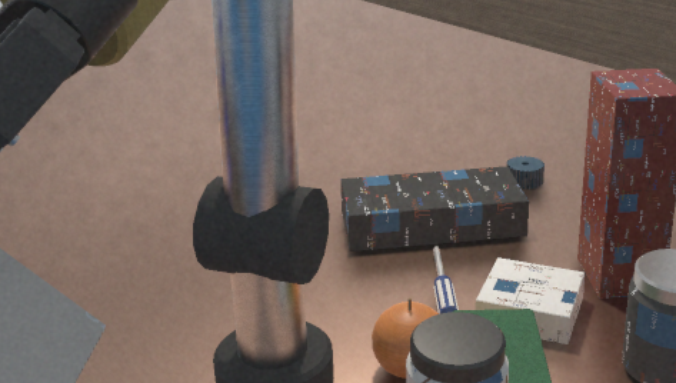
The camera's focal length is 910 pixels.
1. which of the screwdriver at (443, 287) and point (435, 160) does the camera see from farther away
Of the screwdriver at (443, 287) and point (435, 160), the more distant from the viewpoint is point (435, 160).
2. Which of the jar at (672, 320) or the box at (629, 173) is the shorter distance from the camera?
The nearer to the camera, of the jar at (672, 320) and the box at (629, 173), is the jar.
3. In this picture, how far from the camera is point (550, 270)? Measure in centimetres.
Judging by eye, point (550, 270) is 81.6 cm from the camera.
